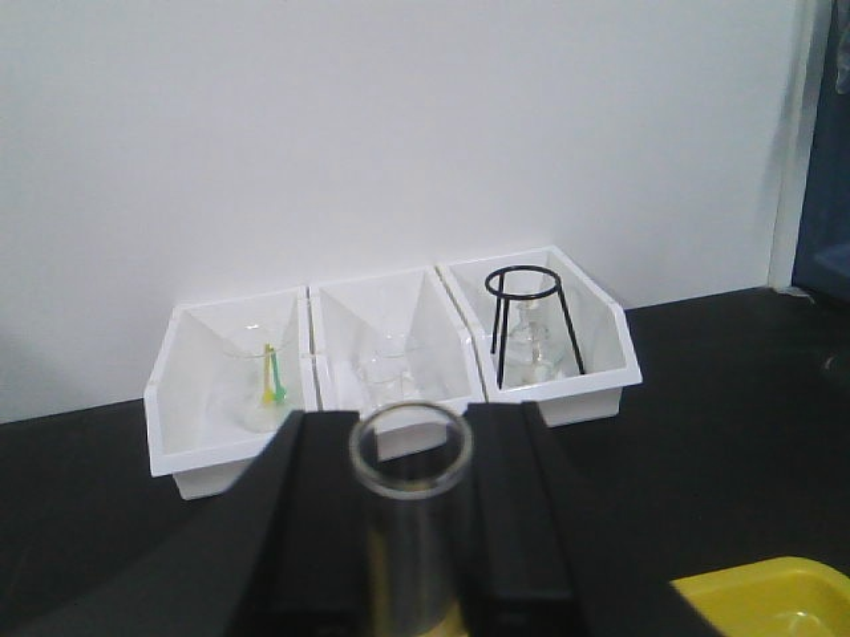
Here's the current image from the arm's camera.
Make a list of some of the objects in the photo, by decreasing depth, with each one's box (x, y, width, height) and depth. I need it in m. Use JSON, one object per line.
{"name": "white plastic bin", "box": [309, 268, 174, 147], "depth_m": 0.827}
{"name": "black metal stand", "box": [485, 265, 101, 124], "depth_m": 0.747}
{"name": "clear glass bottle", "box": [505, 300, 62, 86], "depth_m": 0.734}
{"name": "white plastic bin", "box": [438, 247, 203, 179], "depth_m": 0.686}
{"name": "white plastic bin", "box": [143, 287, 174, 212], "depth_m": 0.674}
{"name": "yellow tray", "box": [672, 557, 178, 80], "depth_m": 0.463}

